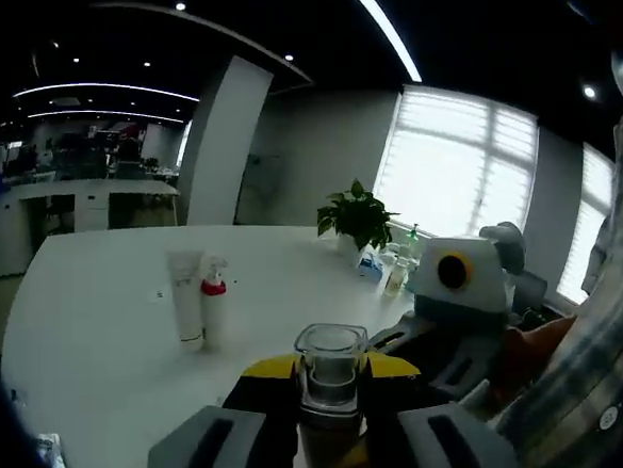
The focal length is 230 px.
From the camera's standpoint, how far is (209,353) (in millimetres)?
325

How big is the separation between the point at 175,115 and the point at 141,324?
661.0cm

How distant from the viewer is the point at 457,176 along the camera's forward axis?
194.0cm

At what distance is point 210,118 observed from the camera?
2.189 meters

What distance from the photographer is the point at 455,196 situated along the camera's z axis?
1963 millimetres

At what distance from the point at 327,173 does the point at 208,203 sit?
1.558 m

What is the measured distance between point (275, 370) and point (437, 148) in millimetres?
2602

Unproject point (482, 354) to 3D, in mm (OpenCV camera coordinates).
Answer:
(102, 71, 91)

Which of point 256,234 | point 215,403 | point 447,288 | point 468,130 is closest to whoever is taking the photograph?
point 447,288

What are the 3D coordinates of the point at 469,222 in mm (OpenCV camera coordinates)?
(1585, -150, 1876)

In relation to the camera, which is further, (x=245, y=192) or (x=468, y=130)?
(x=245, y=192)

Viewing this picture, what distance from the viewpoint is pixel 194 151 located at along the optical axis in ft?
7.692

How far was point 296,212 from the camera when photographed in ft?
10.240

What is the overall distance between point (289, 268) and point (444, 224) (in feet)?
6.275

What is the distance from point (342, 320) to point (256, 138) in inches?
149.58

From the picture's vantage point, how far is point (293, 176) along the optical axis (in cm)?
315.6

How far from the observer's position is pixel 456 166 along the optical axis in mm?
1940

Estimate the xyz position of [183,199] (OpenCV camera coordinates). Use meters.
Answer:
(-1.614, -0.454, 2.497)

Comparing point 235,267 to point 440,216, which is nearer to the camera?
point 235,267

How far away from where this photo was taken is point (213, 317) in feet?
1.041

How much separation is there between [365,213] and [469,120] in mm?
2039

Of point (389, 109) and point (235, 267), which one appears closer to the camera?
point (235, 267)

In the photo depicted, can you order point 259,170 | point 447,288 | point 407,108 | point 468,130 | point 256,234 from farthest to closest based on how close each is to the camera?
point 259,170 > point 407,108 > point 468,130 > point 256,234 > point 447,288
